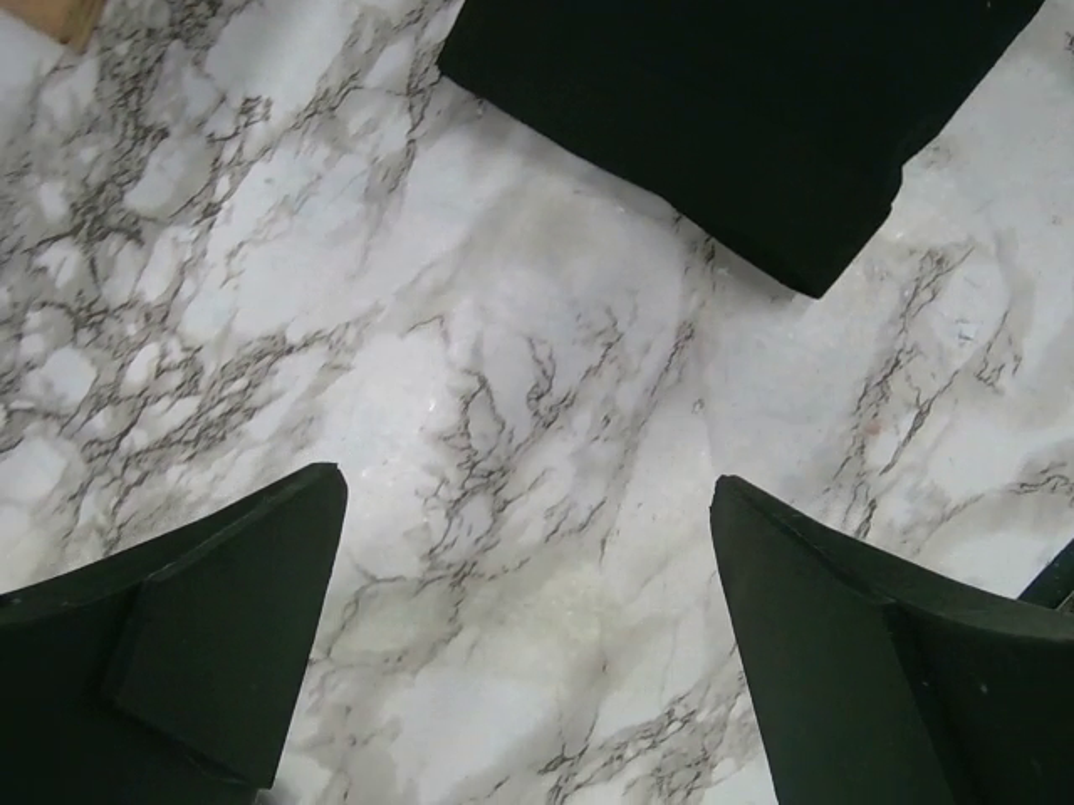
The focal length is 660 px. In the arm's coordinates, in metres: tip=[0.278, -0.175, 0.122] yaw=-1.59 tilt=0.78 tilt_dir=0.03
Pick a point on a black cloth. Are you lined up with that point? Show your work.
Black cloth: at (774, 118)
Where the gripper would land, going straight down: (538, 431)
Gap right in the image ≈ 0.086 m
Gap up in the image ≈ 0.115 m
Image right, in the arm's axes = (cos(yaw), sin(yaw)) = (cos(-1.59), sin(-1.59)) = (-0.019, -1.000)
Image up, in the arm's axes = (-sin(yaw), cos(yaw)) = (1.000, -0.019)
Move = gap right × image right + gap up × image up = 0.086 × (-0.019, -1.000) + 0.115 × (1.000, -0.019) = (0.113, -0.088) m
Goal = tip + move = (0.278, -0.175) + (0.113, -0.088) = (0.391, -0.263) m
Distance to move = √(0.113² + (-0.088)²) = 0.143 m
Lined up (within 0.02 m)? 0.143 ≥ 0.02, so no
